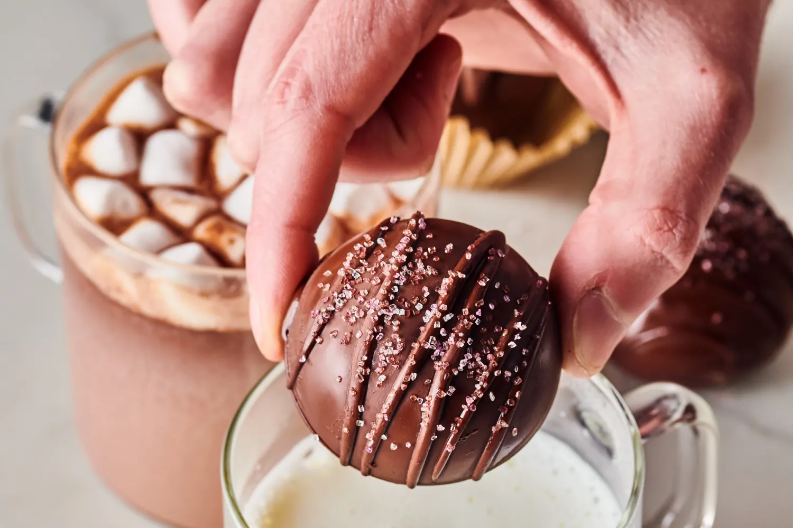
is the surface at x=43, y=216 more distant from the lens than the surface at x=136, y=150
Answer yes or no.
Answer: yes
The chocolate sphere at x=424, y=350 and the mini marshmallow at x=107, y=199: distance?
Answer: 0.140 meters
Determine the additional camera distance of the mini marshmallow at x=107, y=199 over the chocolate sphere at x=424, y=350.
Answer: Depth difference is 0.106 meters.
